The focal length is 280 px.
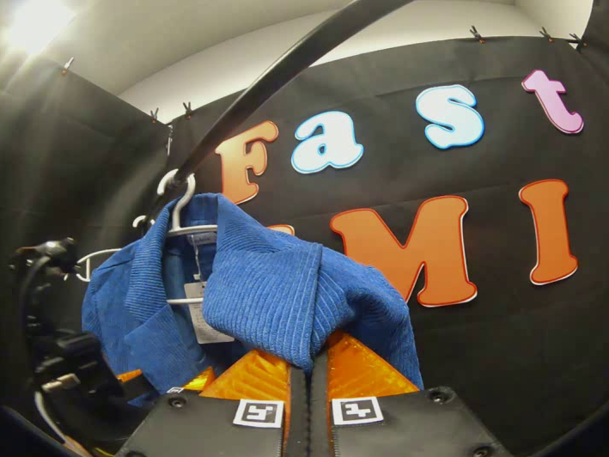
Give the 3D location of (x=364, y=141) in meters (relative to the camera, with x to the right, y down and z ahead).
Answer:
(0.175, -0.284, 0.750)

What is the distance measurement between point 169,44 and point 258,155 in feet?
7.143

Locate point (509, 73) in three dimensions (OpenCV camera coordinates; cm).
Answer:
(66.2, -53.7, 56.1)

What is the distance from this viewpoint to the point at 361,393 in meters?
0.078

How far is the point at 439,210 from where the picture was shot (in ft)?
2.063

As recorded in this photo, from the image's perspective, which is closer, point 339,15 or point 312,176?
point 339,15

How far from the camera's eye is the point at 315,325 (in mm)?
119

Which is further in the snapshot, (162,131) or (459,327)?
(162,131)

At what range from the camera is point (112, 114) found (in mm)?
922

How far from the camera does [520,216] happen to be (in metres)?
0.529

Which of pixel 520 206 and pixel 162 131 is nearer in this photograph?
pixel 520 206

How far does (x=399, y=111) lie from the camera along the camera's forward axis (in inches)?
28.26

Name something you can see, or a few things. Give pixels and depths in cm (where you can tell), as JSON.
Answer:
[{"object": "hanger hook", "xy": [178, 192]}, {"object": "rail", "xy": [352, 19], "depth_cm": 10.4}]

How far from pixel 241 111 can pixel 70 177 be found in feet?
3.592

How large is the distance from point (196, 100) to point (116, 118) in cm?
40.7

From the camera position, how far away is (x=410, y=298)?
628 millimetres

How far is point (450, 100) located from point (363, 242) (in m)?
0.539

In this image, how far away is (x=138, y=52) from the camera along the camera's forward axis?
1.788 m
